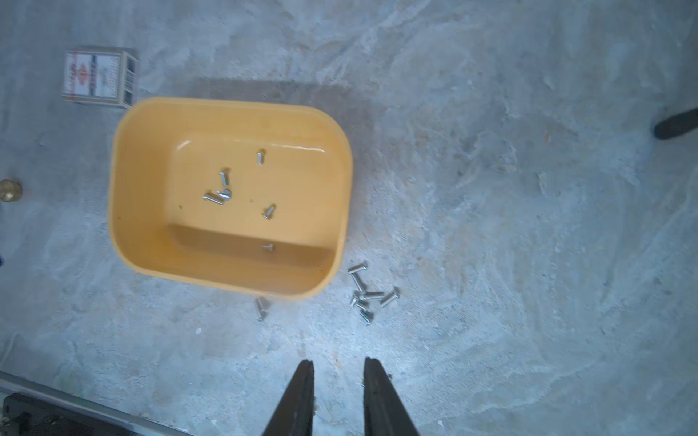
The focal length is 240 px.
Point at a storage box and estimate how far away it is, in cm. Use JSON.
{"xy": [100, 68], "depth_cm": 31.4}
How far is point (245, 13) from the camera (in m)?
0.296
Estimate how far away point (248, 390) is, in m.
0.310
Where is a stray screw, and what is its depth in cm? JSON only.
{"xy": [393, 295], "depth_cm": 27.3}
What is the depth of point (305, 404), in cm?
7.0
